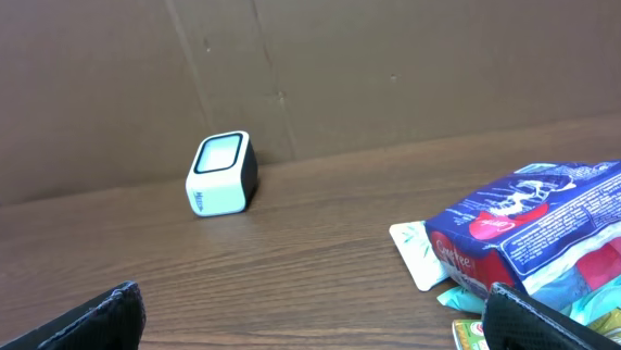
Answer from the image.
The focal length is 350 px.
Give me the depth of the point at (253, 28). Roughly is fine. About 57cm from the camera.
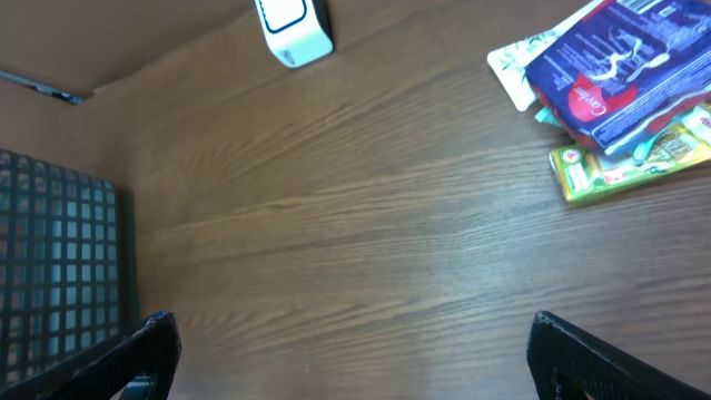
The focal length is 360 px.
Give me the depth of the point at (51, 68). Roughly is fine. About 81cm from the camera.
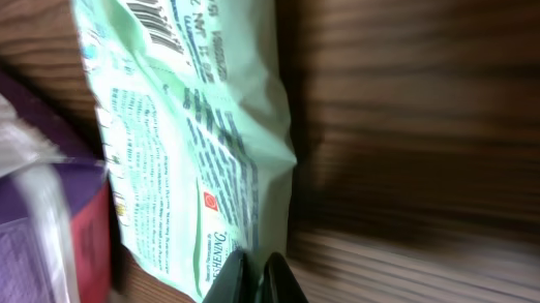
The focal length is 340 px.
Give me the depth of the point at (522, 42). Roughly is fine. About 7cm from the camera.
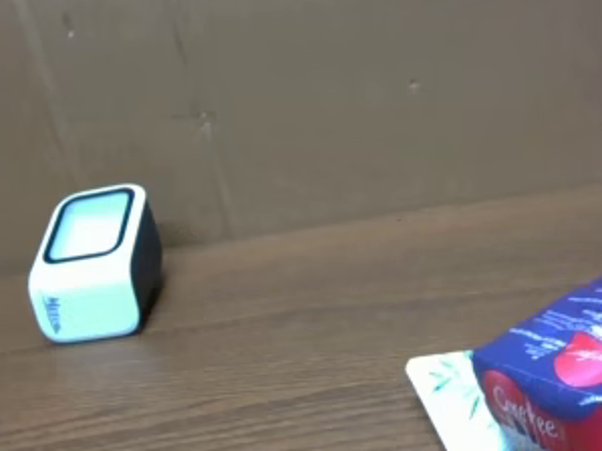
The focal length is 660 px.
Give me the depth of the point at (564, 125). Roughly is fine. About 59cm from the camera.
